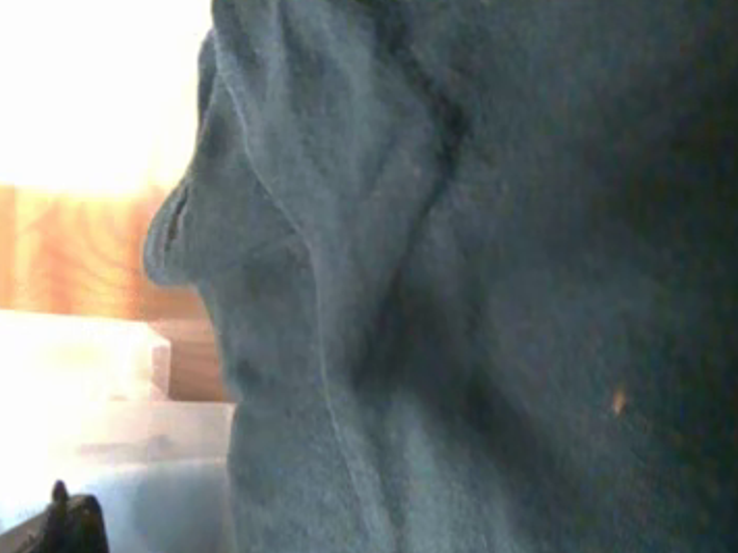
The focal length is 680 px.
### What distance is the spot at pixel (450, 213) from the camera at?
10.7 cm

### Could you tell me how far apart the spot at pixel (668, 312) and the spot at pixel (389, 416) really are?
4.9 cm

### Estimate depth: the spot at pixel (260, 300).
15.4 cm

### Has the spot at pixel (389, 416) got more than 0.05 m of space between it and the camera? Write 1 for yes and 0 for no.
1

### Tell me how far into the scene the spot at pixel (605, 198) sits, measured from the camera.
8.8 cm

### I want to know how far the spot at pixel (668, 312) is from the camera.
8.1 cm

